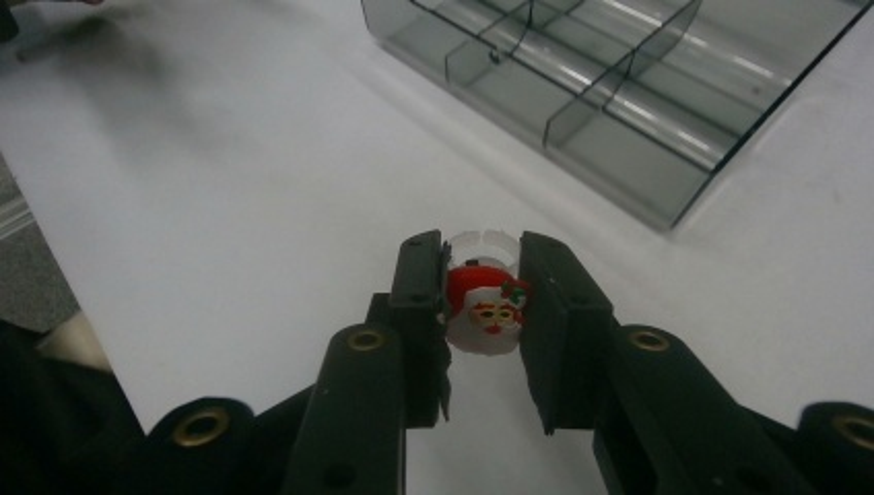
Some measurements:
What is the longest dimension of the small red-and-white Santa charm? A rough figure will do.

~3 cm

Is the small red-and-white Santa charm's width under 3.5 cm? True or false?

true

